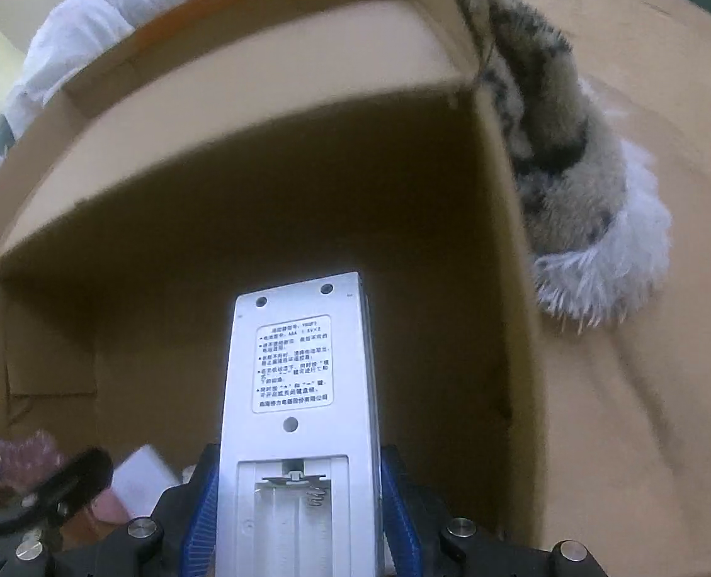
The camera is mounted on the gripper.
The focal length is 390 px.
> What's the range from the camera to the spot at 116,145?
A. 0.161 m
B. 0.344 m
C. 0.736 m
A. 0.161 m
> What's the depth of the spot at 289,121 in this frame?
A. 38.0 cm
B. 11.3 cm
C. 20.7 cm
B. 11.3 cm
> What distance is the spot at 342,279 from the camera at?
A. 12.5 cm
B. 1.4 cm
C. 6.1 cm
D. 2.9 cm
A. 12.5 cm
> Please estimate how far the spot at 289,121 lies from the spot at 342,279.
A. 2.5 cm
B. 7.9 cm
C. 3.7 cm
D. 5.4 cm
D. 5.4 cm
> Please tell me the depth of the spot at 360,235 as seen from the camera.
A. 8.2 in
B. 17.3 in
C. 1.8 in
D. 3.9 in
A. 8.2 in
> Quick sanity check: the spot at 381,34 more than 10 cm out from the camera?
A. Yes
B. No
A. Yes
